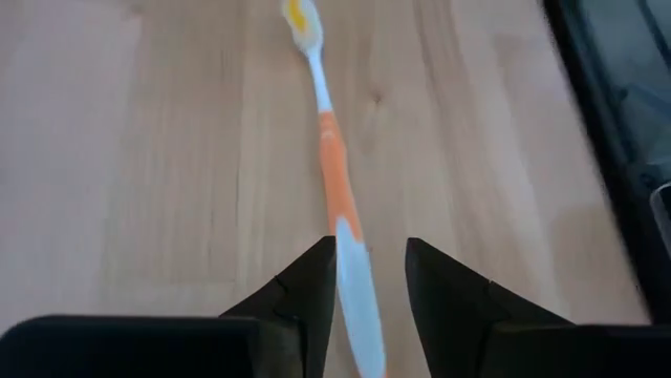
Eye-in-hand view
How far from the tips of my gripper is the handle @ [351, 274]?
Approximately 2.6 centimeters.

